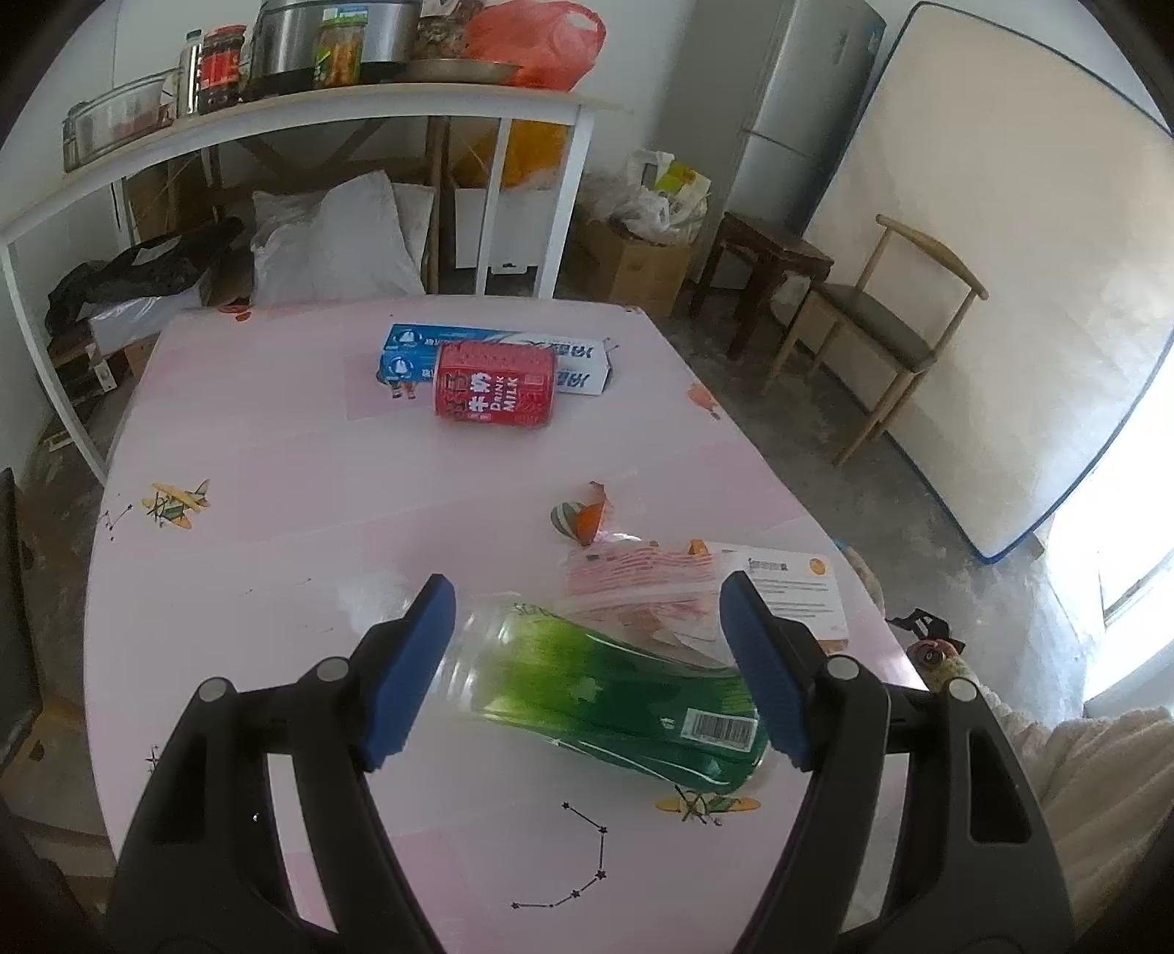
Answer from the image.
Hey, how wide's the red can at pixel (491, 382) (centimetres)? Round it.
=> 6 cm or so.
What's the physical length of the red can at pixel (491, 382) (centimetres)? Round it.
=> About 9 cm.
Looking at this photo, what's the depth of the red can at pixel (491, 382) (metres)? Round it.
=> 0.31 m or so.
